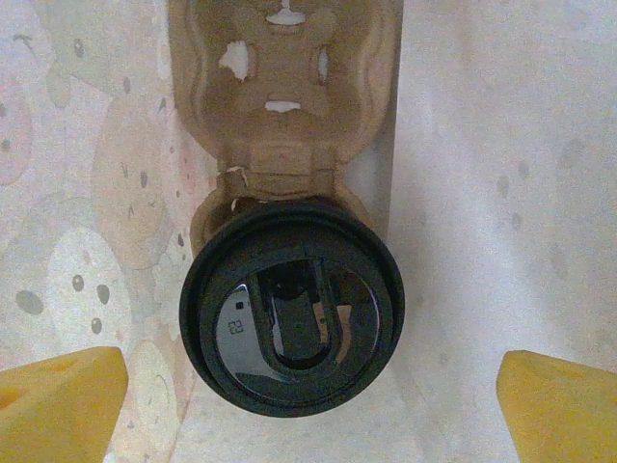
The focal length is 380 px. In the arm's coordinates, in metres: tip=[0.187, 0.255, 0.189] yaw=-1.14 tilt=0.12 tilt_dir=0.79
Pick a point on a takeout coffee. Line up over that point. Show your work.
Takeout coffee: pixel (231, 328)
Spot straight below the gripper: (316, 290)
Gap right in the image ~ -0.029 m
Gap up in the image ~ -0.012 m
Image right, in the arm's axes = (cos(yaw), sin(yaw)) = (cos(-1.14), sin(-1.14)) = (0.418, -0.909)
Image up, in the arm's axes = (-sin(yaw), cos(yaw)) = (0.909, 0.418)
Move = gap right * image right + gap up * image up = -0.029 * (0.418, -0.909) + (-0.012) * (0.909, 0.418) = (-0.023, 0.021) m
Goal = tip + move = (0.187, 0.255) + (-0.023, 0.021) = (0.164, 0.276) m
Distance to move = sqrt((-0.023)**2 + 0.021**2) = 0.031 m
Already lined up (within 0.02 m)? 0.031 >= 0.02, so no
